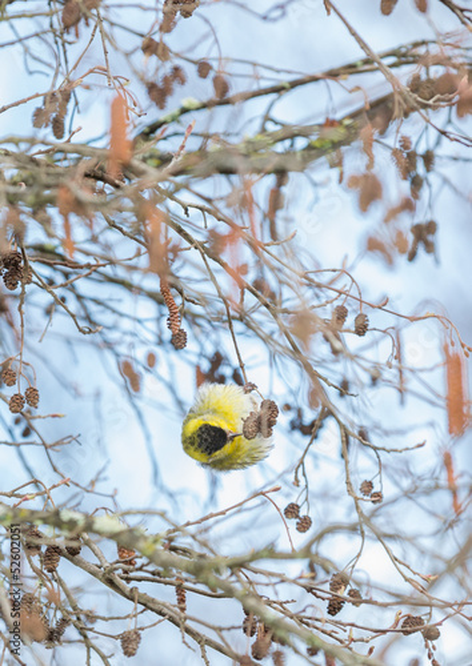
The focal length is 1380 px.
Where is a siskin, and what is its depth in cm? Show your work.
Pixel: (223, 429)
Edges: (204, 384), (239, 468)
Apparent span = √((239 - 204)² + (468 - 384)²) = 91 px
Real span ≈ 5.3 cm
Distance from the camera = focal length × real span / apparent span = 1380 × 5.3 / 91 = 80.4 cm
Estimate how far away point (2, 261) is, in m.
0.585
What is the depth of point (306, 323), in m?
0.493
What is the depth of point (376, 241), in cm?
52.0
